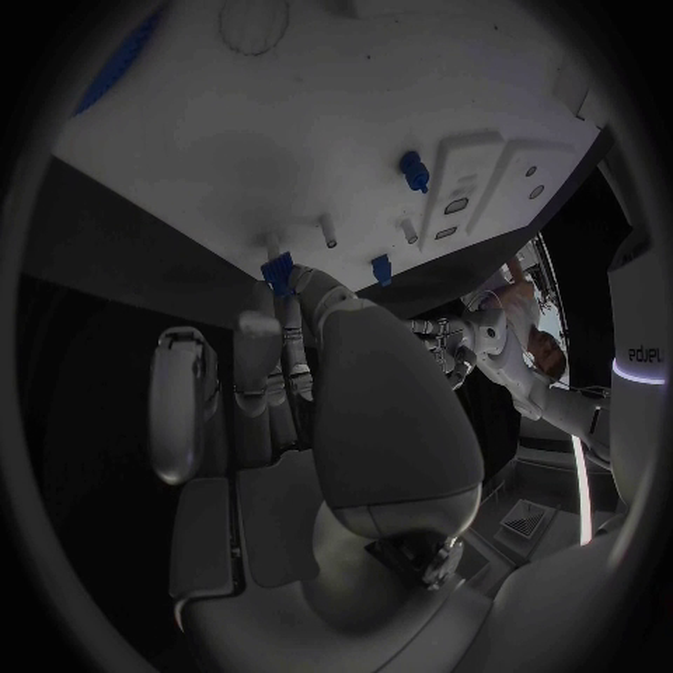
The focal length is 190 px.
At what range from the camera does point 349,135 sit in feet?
0.24

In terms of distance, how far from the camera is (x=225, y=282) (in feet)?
0.48

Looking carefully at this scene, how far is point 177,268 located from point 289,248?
0.09 metres

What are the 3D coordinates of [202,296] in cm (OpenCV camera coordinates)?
(-12.2, -3.0, 15.2)

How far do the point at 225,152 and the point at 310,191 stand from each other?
5.3cm

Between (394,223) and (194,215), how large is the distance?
0.15m

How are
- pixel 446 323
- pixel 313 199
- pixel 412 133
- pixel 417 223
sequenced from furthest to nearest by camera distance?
pixel 446 323 > pixel 417 223 > pixel 313 199 > pixel 412 133

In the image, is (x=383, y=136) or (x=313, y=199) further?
(x=313, y=199)

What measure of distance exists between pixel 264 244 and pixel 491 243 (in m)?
0.34

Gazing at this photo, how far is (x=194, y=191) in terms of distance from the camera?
0.07 metres

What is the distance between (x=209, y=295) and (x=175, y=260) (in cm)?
5.5

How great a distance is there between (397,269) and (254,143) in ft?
0.70

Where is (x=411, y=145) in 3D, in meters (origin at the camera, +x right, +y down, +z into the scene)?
(0.047, -0.089, 0.082)

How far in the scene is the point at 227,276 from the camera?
0.14 meters

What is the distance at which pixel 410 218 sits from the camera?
145 millimetres

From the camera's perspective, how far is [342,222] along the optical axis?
0.437 ft

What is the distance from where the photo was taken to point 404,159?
0.296ft

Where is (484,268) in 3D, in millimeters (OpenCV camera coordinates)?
(364, -129, 351)

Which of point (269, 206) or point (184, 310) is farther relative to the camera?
point (184, 310)

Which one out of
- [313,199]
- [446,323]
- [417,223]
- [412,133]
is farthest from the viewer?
[446,323]

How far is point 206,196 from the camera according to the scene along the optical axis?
7.6 centimetres

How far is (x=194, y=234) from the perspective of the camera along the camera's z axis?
0.09 metres

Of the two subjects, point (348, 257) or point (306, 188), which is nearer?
point (306, 188)
